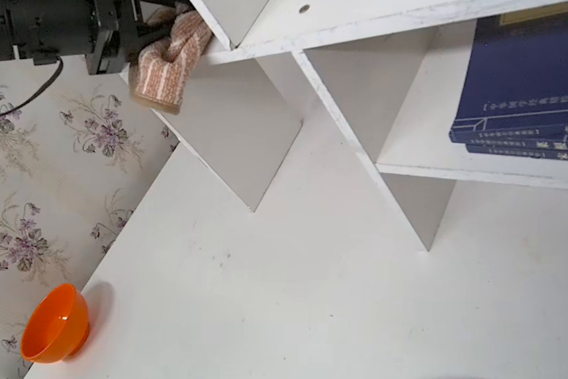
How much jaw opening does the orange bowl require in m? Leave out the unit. 0.115
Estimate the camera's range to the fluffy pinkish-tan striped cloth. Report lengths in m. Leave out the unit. 0.357
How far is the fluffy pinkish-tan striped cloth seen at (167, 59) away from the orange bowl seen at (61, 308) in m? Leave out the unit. 0.488
